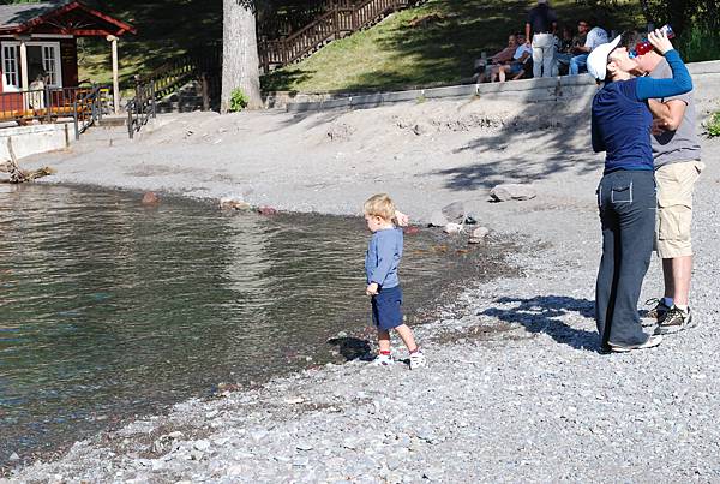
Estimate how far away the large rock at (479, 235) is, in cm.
1579.7
